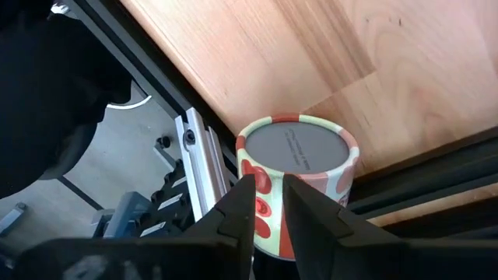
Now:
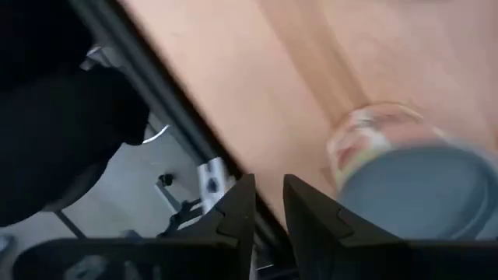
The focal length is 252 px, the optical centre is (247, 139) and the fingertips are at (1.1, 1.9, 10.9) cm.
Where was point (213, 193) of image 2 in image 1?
[191, 145]
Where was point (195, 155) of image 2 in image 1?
[172, 110]
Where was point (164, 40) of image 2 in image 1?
out of view
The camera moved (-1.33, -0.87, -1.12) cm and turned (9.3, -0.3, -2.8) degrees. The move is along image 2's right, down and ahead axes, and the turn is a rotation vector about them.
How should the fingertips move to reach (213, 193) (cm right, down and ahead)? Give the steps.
In image 1: (191, 145)
Lens distortion: small
Corrected for the turn = (191, 145) rotated by (-9.3, 0.3, 2.8) degrees = (190, 184)
Disparity in x = 190 - 213 = -23 px
Pixels from centre = 190 - 247 = -57 px
Depth = (focal length * move right - pixels from centre * move ahead) / disparity = (252 * (-1.33) - (-57) * (-1.12)) / (-23) = (-335.16 - 63.84) / (-23) = -399 / (-23) = 17.3 cm
Right of the camera = (x - centre x) * depth / focal length = (213 - 247) * 17.3 / 252 = -2.3 cm
Down from the camera = (y - centre y) * depth / focal length = (193 - 139) * 17.3 / 252 = 3.7 cm
From the fingertips = (right, down, depth) - fingertips = (-2.3, 3.7, 17.3) - (1.1, 1.9, 10.9) = (-3.4, 1.8, 6.4) cm
Would the fingertips close on that exact spot? no
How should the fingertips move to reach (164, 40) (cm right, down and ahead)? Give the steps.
In image 1: out of view, so can't triangulate
Estimated depth ~ 15.9 cm
Right of the camera = (x - centre x) * depth / focal length = (164 - 247) * 15.9 / 252 = -5.2 cm
Down from the camera = (y - centre y) * depth / focal length = (40 - 139) * 15.9 / 252 = -6.2 cm
From the fingertips = (right, down, depth) - fingertips = (-5.2, -6.2, 15.9) - (1.1, 1.9, 10.9) = (-6.3, -8.1, 5.0) cm
Would the fingertips close on that exact spot? no
